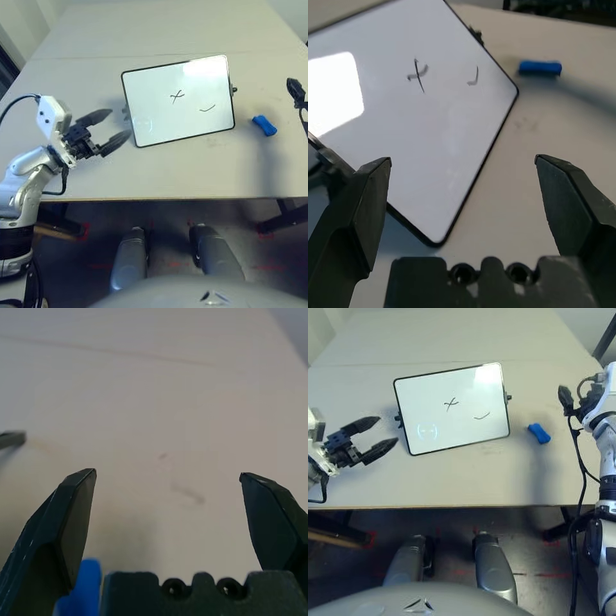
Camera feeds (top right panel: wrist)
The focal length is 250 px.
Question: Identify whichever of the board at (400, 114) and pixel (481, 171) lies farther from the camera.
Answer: pixel (481, 171)

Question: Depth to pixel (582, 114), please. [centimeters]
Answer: 17.3

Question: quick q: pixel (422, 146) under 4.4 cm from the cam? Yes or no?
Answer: no

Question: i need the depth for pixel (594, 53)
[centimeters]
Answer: 24.0

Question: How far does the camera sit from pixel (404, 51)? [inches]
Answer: 4.7

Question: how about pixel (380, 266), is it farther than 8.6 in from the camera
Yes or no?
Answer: no

